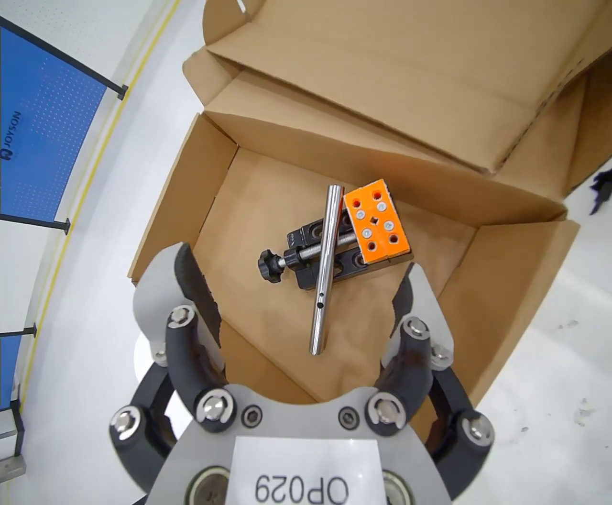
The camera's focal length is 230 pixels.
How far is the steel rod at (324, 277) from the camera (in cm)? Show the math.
Physical size: about 14.6 cm
Edge pixels: (315, 355), (335, 184)
Size in pixels = sqrt((335 - 315)^2 + (355 - 184)^2) = 172 px
Depth = focal length * physical size / size in pixels = 230 * 14.6 / 172 = 19.5 cm
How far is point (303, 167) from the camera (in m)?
0.25
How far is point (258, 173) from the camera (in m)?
0.28
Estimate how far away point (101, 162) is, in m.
1.84
